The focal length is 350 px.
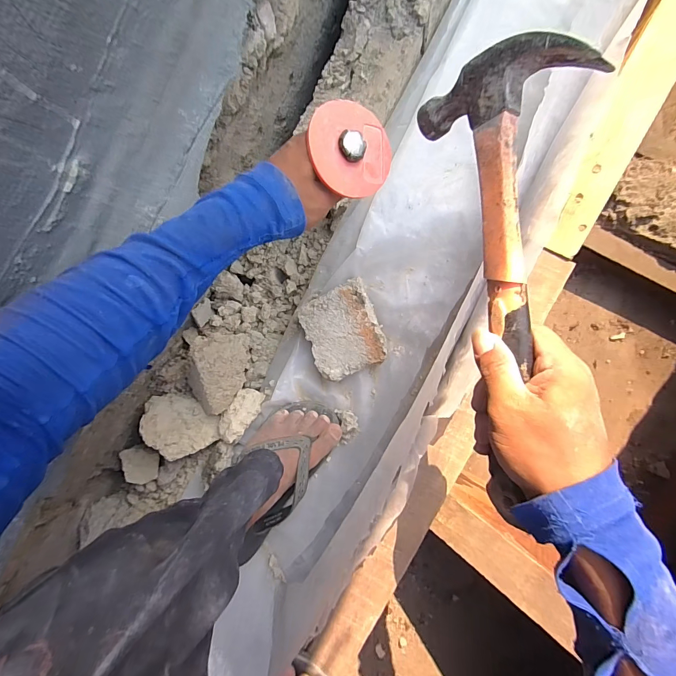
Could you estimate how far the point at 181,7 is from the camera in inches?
9.91

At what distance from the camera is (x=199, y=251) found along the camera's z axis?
0.25m

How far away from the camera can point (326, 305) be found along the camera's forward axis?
1.465ft

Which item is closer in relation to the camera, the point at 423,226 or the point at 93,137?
the point at 93,137

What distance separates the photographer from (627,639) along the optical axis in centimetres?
16.7

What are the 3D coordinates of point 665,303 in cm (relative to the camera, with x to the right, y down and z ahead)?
(58.6, -6.3, 60.7)

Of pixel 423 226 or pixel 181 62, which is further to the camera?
pixel 423 226

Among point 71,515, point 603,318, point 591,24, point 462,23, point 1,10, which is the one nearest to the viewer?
point 1,10

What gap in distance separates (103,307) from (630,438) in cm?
87.4

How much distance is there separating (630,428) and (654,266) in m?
0.31

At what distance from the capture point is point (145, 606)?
161mm

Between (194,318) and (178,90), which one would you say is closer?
(178,90)

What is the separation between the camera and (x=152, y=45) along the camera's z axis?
9.81 inches

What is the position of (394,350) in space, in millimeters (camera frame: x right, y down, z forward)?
(80, 17, 482)

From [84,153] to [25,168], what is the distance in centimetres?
4.2

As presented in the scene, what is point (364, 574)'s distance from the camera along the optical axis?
1.431ft

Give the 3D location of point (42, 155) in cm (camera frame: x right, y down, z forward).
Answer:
(-18.8, -11.7, 22.0)

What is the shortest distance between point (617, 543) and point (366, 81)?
1.559 ft

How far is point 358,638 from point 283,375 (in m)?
0.34

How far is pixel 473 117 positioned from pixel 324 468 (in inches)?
17.59

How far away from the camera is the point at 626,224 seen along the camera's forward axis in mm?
576

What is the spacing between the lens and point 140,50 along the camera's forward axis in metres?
0.24

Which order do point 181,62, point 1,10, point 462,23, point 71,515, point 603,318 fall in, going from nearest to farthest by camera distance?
point 1,10 < point 181,62 < point 462,23 < point 71,515 < point 603,318
